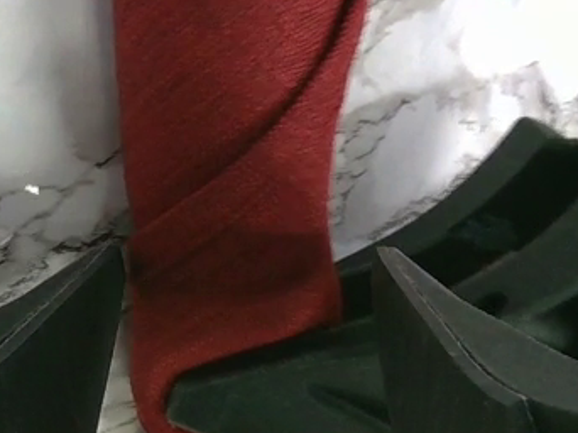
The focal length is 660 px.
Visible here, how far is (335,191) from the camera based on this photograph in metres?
0.22

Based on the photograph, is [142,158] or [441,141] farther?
[441,141]

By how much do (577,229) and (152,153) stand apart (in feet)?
0.31

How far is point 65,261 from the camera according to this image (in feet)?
0.52

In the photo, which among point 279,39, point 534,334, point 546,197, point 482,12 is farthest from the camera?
point 482,12

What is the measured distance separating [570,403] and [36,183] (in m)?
0.12

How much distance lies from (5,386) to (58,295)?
0.03 meters

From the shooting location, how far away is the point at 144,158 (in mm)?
137

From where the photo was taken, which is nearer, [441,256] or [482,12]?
[441,256]

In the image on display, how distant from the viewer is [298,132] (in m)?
0.13

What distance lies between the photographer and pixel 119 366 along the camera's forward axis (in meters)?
0.18

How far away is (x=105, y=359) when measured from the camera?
0.452ft

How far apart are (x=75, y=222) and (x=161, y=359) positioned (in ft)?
0.13

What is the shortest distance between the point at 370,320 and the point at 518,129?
76mm

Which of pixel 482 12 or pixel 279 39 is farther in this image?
pixel 482 12

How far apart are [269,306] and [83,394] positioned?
0.05 meters

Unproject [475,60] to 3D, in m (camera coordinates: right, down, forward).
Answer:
(0.074, -0.062, 0.260)

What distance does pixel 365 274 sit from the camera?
7.24 inches

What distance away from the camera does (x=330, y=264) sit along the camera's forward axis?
15.7 cm

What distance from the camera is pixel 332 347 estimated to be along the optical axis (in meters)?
0.16

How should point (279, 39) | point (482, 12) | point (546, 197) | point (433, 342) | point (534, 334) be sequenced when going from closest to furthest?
1. point (433, 342)
2. point (279, 39)
3. point (534, 334)
4. point (546, 197)
5. point (482, 12)

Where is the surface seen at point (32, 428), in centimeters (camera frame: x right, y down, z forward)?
(-3.8, 3.1, 9.8)

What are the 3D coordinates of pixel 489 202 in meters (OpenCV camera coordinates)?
(0.055, -0.004, 0.183)
